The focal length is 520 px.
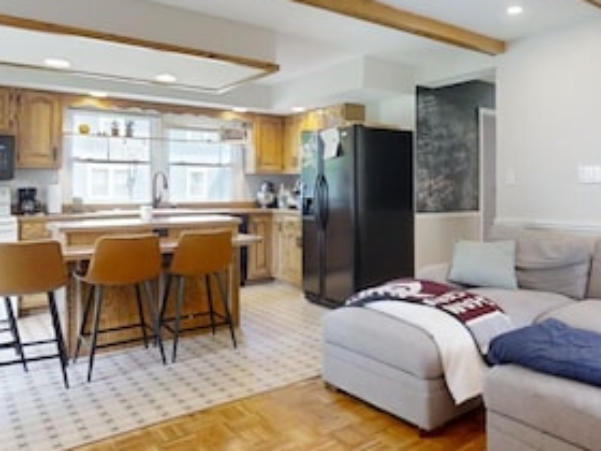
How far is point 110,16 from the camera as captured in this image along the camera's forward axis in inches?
137

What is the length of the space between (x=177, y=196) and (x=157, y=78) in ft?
7.22

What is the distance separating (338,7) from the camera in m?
3.13

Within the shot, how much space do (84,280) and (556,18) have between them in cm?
368

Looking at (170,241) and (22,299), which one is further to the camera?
(22,299)

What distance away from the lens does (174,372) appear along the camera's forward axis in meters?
3.74

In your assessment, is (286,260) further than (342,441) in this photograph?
Yes

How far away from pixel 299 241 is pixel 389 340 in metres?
3.51

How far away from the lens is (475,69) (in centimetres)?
427

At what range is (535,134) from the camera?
3809 millimetres

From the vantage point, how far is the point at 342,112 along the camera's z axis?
5.54 metres

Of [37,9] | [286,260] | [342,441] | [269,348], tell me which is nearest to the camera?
[342,441]

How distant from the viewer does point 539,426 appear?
189cm

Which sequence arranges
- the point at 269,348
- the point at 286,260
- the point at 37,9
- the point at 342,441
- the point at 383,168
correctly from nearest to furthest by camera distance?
the point at 342,441, the point at 37,9, the point at 269,348, the point at 383,168, the point at 286,260

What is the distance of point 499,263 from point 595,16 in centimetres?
191

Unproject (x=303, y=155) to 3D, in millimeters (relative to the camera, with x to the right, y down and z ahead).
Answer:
(93, -757, 5605)

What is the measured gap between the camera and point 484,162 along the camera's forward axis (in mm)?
5614

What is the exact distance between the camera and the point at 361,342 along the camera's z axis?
113 inches

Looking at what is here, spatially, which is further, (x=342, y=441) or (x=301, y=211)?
(x=301, y=211)

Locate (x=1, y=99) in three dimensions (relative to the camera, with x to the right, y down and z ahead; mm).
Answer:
(-2622, -1189, 5433)

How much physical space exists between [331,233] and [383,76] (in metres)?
1.60

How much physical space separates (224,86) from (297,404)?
3038 mm

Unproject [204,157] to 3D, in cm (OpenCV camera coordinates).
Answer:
(-108, -86, 680)
